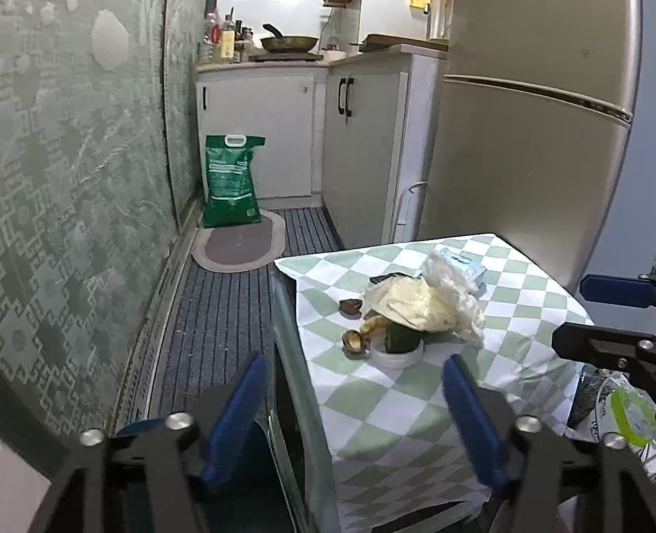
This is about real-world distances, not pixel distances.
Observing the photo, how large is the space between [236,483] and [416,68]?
0.858m

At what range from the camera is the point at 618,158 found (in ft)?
0.745

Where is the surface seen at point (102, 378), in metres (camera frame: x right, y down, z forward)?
(-0.422, 0.201, 0.469)

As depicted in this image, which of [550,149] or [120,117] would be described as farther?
[120,117]

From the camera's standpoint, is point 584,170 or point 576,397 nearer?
point 584,170

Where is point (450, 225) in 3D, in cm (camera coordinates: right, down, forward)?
(23.3, -7.9, 58.9)

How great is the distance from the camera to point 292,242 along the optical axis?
134.8 centimetres

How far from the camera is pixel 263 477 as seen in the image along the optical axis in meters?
0.449

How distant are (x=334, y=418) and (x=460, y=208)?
466mm

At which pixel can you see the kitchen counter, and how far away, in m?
(240, 65), 1.205 m

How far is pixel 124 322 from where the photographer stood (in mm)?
611

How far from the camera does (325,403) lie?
0.205 metres

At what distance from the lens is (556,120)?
0.291 metres

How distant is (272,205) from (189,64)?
2.771ft

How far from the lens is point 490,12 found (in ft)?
1.156

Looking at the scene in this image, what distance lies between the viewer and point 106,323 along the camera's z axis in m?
0.525

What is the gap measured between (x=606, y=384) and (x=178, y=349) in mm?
1049

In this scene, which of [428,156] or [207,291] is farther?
[207,291]

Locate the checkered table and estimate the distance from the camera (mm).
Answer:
(408, 399), 214 mm
